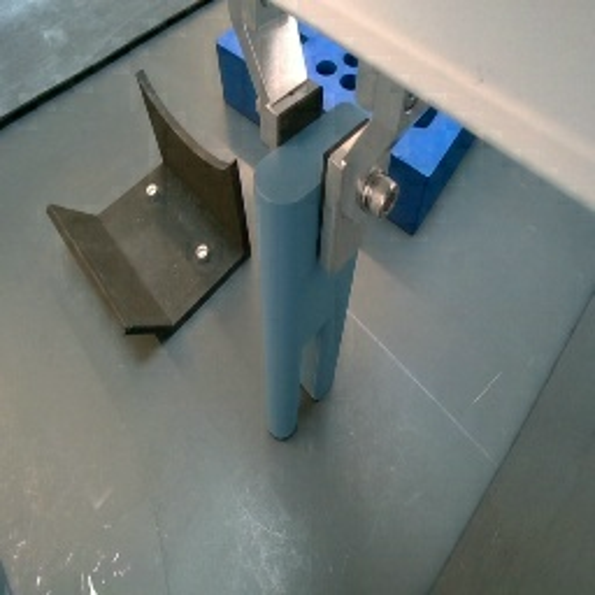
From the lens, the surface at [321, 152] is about 13 centimeters away.
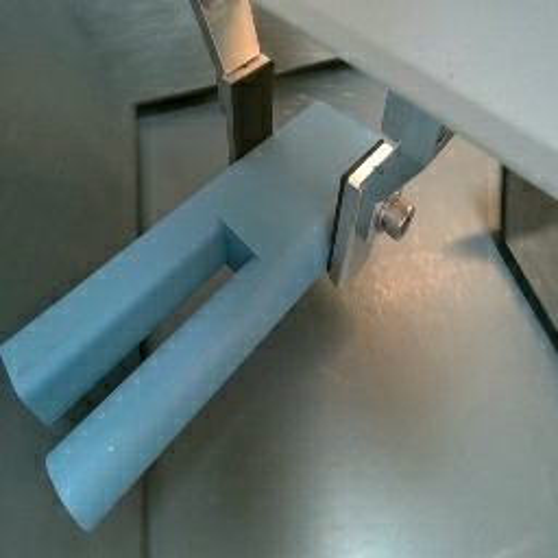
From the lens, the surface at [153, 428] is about 10 centimeters away.
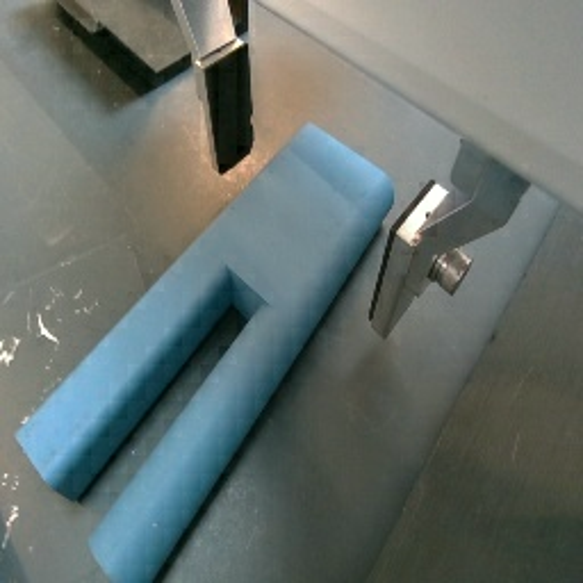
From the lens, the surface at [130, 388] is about 11 centimeters away.
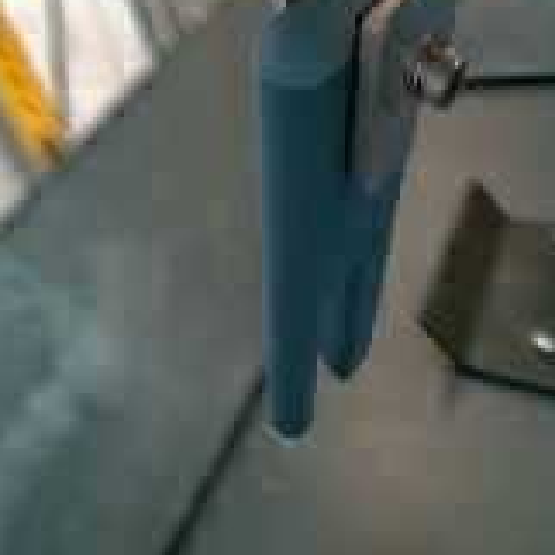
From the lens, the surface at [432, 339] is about 39 centimeters away.
